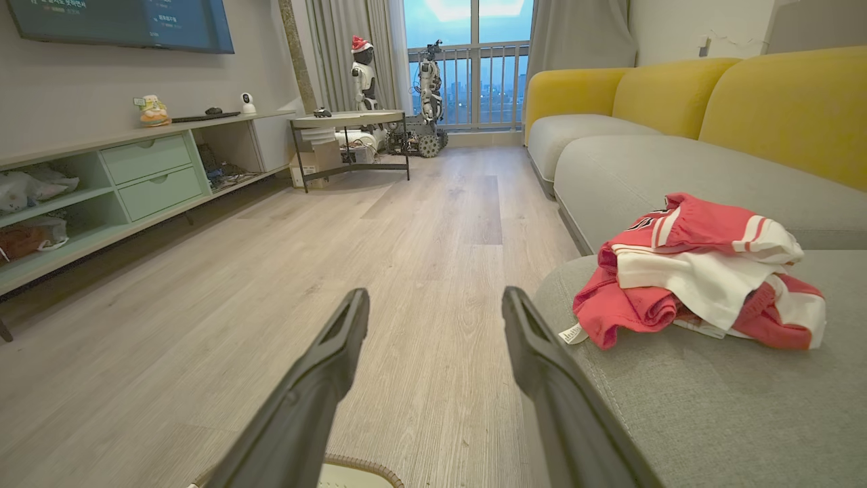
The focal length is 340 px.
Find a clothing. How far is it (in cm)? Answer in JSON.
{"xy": [696, 263], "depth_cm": 31.6}
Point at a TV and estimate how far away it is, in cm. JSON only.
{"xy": [160, 24], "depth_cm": 185.8}
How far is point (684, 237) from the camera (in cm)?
33.6
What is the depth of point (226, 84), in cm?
236.3
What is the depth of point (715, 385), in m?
0.289
